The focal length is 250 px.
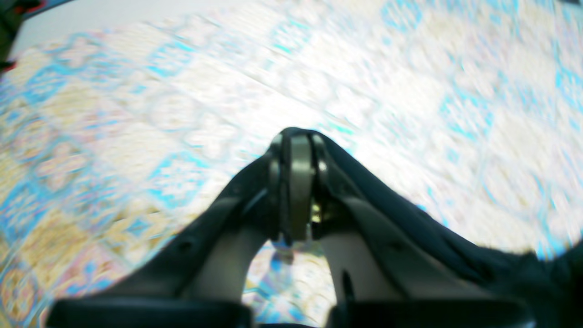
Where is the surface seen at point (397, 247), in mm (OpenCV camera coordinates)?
(26, 21, 63)

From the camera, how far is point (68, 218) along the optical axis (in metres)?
0.36

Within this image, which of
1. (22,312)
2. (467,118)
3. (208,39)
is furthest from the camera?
(208,39)

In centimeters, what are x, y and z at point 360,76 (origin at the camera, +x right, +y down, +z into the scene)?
(12.0, -16.8, 46.4)

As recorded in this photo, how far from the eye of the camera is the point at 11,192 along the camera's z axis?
0.39 metres

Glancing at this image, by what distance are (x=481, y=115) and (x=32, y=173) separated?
29.97 inches

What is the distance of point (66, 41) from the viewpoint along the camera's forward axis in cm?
52.8

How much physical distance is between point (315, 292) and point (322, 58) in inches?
16.18

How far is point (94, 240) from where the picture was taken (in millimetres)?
349

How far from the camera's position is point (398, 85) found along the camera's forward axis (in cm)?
45.3

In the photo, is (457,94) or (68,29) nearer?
(457,94)

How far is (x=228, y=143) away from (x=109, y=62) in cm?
32.8

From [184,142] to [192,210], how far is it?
120mm

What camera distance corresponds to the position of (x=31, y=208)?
0.37 m

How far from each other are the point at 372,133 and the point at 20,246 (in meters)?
0.56

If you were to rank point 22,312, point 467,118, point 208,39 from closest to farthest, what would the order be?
point 22,312 → point 467,118 → point 208,39

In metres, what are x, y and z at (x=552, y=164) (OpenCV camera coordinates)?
(0.409, -0.003, 0.388)

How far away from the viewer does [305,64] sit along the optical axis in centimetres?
47.9

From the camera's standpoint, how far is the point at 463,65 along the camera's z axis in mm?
470

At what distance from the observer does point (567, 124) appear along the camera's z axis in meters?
0.42

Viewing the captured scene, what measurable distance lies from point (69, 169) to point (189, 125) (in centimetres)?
20.3

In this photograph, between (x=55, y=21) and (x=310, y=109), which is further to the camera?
(x=55, y=21)

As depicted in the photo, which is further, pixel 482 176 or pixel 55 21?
pixel 55 21
